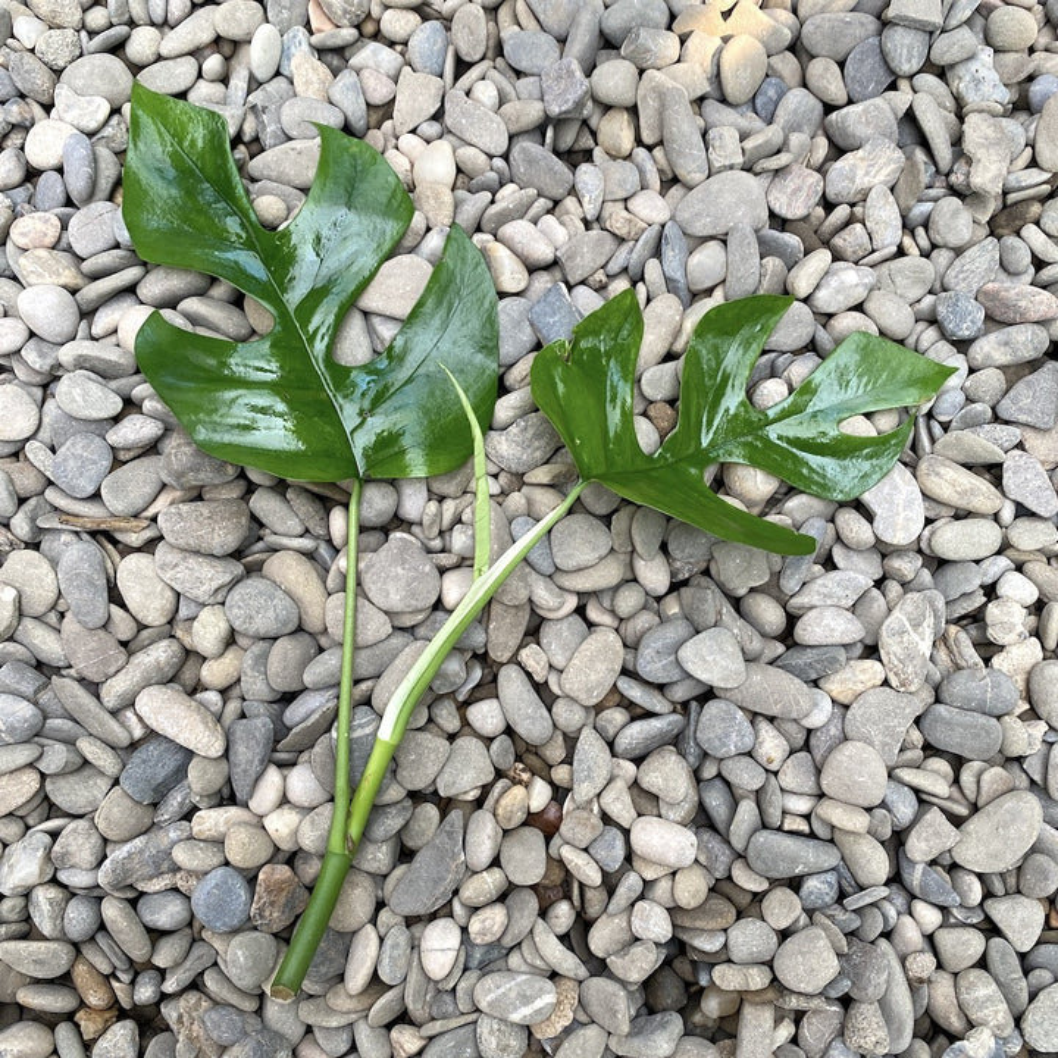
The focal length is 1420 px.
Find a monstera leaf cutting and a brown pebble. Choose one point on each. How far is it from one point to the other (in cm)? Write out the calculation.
Monstera leaf cutting: pixel (300, 372), depth ≈ 49.1 cm
Brown pebble: pixel (276, 898), depth ≈ 47.4 cm
Offset across the image ≈ 17.7 cm
Depth offset = 49.1 − 47.4 = 1.7 cm
Straight-line distance = √(offset across the image² + depth offset²) = √(17.7² + 1.7²) = 17.8 cm
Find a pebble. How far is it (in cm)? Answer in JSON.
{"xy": [515, 997], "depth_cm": 47.6}
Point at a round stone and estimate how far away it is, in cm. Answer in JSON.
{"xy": [854, 775], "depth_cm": 48.8}
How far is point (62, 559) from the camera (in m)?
0.49
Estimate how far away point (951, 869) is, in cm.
49.8
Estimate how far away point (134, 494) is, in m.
0.49
